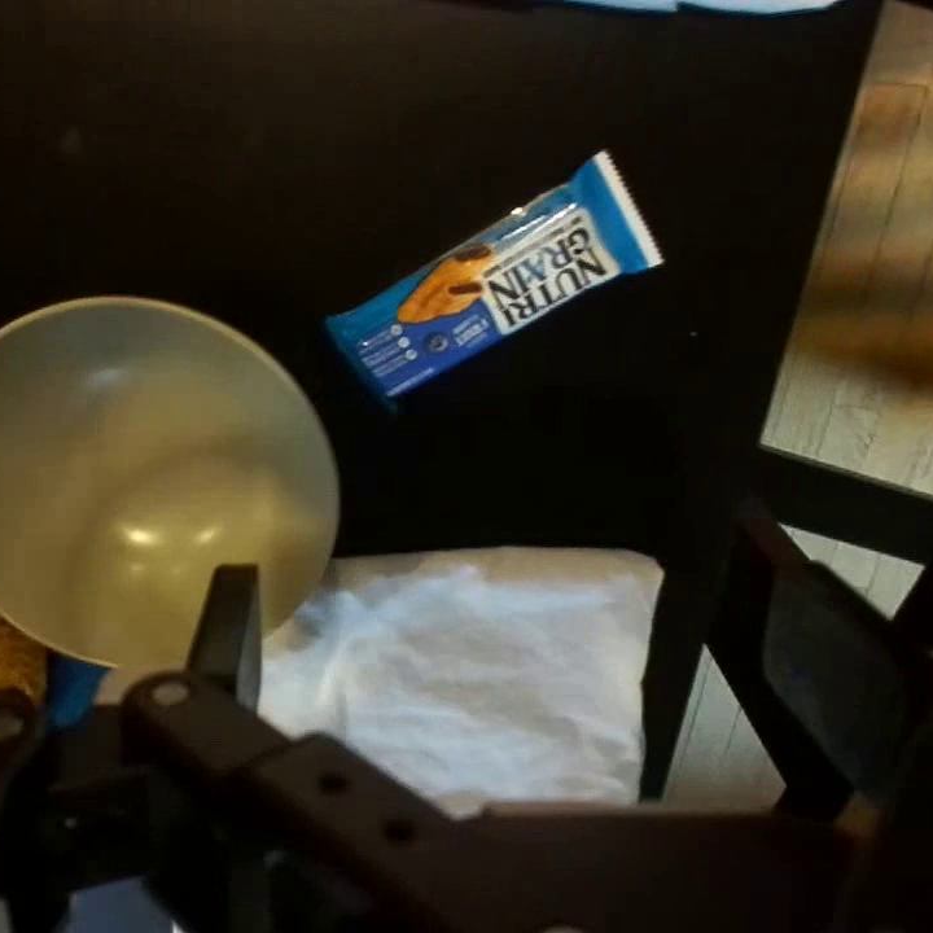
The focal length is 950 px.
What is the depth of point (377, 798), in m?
0.090
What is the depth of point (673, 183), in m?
0.382
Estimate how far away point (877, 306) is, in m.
1.124
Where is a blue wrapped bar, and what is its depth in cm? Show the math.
Pixel: (498, 277)
Edge pixels: (343, 356), (634, 207)
Span in pixels = √((634 - 343)² + (356 - 207)²) = 327 px
Actual span ≈ 13.2 cm
Distance from the camera = focal length · actual span / span in pixels = 950 · 13.2 / 327 = 38.3 cm
